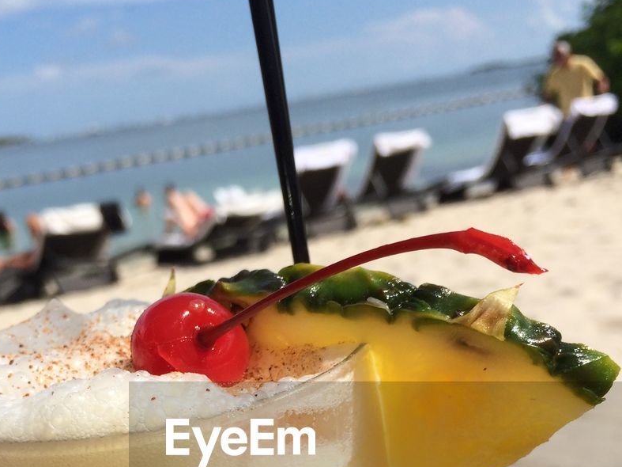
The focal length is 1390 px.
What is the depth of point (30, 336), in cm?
30.6
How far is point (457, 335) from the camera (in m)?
0.251
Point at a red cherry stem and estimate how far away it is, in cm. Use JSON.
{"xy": [388, 249], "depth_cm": 24.8}
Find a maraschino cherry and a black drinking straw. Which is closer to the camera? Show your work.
Maraschino cherry: at (224, 332), depth ≈ 25.9 cm
Black drinking straw: at (278, 118), depth ≈ 29.8 cm
Depths: 25.9 < 29.8
Closer to the camera: maraschino cherry
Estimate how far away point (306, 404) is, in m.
0.251
